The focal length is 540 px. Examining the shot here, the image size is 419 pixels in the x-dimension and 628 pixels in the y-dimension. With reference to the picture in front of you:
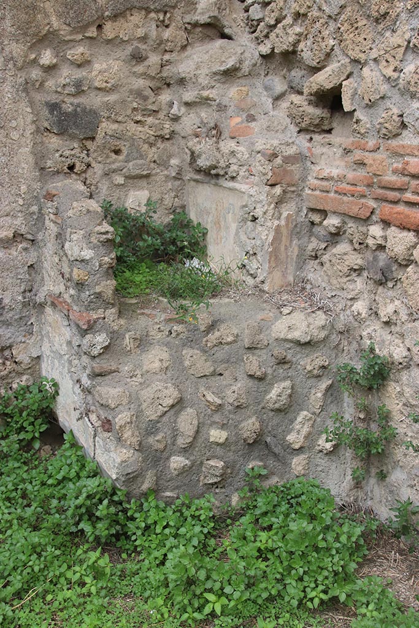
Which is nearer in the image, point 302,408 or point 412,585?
point 412,585

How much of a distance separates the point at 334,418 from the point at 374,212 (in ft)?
3.76

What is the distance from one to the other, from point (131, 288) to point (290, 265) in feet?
3.27

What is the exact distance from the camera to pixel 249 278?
3.49 meters

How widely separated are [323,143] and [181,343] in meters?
1.42

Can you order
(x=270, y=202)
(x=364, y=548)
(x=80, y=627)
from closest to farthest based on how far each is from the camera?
(x=80, y=627) → (x=364, y=548) → (x=270, y=202)

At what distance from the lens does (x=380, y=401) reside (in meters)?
2.99

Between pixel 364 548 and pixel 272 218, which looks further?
pixel 272 218

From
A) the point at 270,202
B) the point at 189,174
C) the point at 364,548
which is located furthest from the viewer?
the point at 189,174

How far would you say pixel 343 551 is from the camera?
8.46 feet

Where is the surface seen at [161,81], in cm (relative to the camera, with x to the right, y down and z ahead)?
(-33, -159, 373)

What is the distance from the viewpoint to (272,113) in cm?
344

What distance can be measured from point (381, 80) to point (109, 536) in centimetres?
268

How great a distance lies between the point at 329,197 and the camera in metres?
3.09

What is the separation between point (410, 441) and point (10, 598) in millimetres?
2084

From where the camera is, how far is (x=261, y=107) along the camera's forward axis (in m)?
3.50

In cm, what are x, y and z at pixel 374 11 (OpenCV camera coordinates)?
(81, -148, 265)

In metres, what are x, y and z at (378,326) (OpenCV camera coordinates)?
(0.92, 0.07, 2.95)

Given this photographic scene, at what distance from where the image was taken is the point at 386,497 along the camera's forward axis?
3.05 metres

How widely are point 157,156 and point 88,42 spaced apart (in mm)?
831

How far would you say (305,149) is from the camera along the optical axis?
326 cm

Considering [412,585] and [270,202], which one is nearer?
[412,585]

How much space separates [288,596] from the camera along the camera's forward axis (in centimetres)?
246
